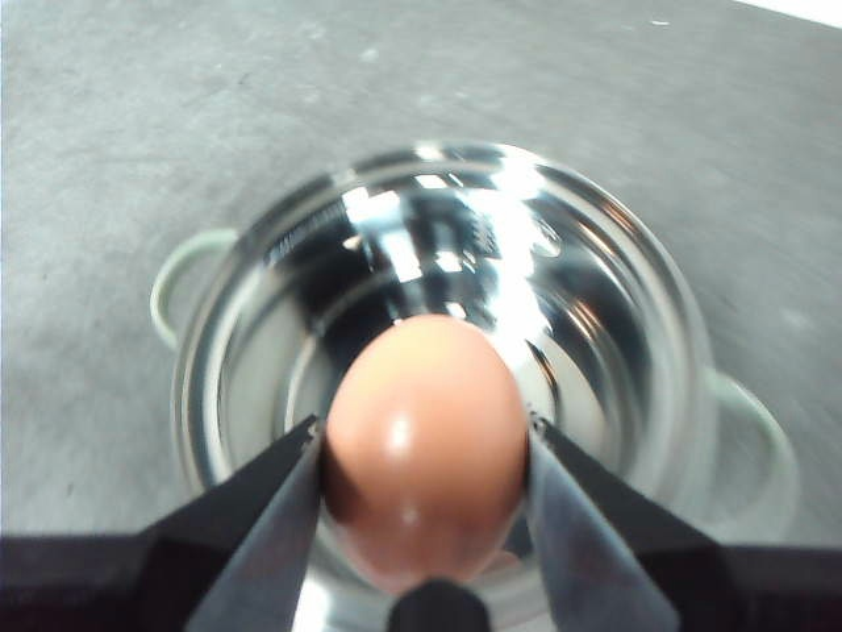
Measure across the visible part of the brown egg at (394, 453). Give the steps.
Physical span ≈ 4.0 cm
Edge pixels: (324, 453), (526, 453)
Span in pixels = 526 − 324 = 202 px
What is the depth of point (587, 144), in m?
0.470
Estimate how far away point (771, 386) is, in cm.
37.0
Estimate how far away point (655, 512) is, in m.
0.090
